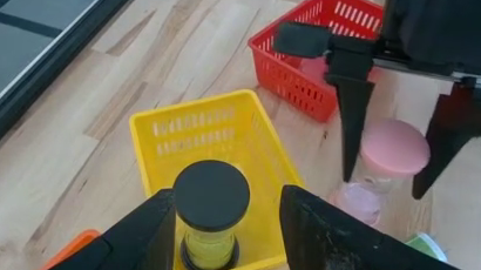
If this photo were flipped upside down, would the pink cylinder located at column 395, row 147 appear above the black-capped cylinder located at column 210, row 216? no
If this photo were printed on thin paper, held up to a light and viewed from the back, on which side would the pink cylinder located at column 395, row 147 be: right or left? left
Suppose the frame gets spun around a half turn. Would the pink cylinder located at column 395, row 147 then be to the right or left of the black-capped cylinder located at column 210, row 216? left
